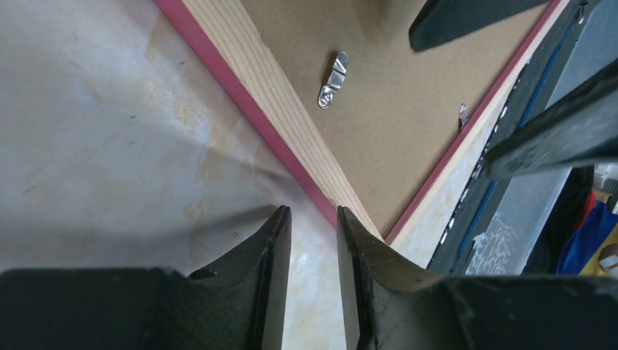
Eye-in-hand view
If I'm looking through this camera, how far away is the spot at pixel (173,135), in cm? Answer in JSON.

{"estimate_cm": 10.9}

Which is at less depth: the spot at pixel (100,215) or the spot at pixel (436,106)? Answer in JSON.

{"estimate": "spot at pixel (100,215)"}

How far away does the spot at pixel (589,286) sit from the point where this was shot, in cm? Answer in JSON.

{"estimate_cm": 3.3}

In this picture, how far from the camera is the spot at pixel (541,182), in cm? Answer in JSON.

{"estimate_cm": 53.1}

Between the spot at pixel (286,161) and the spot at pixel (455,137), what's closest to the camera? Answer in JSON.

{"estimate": "spot at pixel (286,161)"}

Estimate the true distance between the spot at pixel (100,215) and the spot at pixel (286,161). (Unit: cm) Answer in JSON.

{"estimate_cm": 7.1}

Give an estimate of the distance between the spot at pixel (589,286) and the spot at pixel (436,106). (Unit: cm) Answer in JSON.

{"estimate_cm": 18.3}

